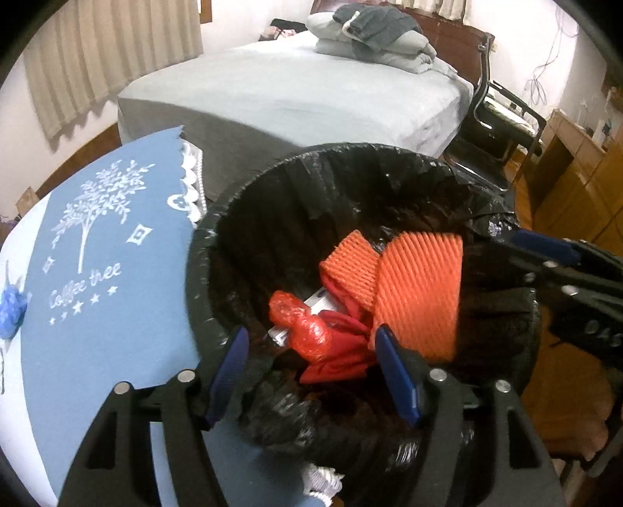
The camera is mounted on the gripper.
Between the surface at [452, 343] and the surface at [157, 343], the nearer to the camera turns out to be the surface at [157, 343].
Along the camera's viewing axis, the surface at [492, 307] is 19 cm out.
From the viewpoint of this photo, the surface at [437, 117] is 65 cm away.
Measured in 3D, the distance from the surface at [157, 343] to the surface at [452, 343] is 27 cm.
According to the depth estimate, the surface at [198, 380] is 7 cm from the camera.
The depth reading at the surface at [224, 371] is 8 cm.
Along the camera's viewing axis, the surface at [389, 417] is 13 cm out.
